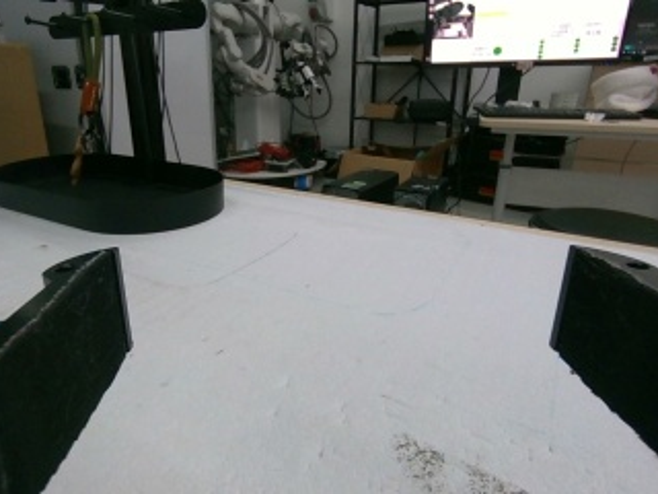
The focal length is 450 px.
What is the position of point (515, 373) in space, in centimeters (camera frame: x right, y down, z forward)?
(8.8, 6.0, 22.0)

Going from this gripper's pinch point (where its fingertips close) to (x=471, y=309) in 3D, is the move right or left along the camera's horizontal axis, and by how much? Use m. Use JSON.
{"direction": "right", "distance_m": 0.086}

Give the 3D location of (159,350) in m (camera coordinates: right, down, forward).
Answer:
(-0.088, 0.054, 0.224)

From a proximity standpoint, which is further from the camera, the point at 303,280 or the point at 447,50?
the point at 447,50

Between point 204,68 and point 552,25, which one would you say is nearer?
point 552,25

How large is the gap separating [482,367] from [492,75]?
315.7 cm

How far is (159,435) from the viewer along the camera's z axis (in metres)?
0.17

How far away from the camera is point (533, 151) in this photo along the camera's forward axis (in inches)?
97.62

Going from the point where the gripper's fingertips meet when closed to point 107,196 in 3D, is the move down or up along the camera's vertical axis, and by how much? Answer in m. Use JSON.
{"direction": "up", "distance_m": 0.063}

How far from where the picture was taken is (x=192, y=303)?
0.27m

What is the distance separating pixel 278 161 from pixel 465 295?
3.16 m

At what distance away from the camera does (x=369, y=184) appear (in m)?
1.83

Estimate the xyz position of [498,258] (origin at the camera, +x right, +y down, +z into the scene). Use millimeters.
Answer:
(128, 9, 351)

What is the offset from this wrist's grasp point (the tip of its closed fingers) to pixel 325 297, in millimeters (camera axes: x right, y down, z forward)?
(-2, 25, 172)

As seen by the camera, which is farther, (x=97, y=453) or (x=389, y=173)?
(x=389, y=173)

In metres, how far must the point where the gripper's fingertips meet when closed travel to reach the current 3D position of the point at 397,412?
0.10

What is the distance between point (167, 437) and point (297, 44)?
3.33m

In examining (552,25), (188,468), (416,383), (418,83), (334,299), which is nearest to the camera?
(188,468)

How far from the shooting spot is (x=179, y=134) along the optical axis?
6.962ft

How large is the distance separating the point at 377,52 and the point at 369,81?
20.8cm

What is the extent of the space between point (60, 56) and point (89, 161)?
195.8cm

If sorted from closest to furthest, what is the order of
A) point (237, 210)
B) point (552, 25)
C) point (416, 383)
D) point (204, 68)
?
point (416, 383)
point (237, 210)
point (552, 25)
point (204, 68)

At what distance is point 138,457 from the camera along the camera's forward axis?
0.16 m

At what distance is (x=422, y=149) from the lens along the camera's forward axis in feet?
9.73

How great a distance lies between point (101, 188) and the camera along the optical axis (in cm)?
52.2

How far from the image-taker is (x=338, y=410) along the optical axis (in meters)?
0.19

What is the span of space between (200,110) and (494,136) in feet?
5.52
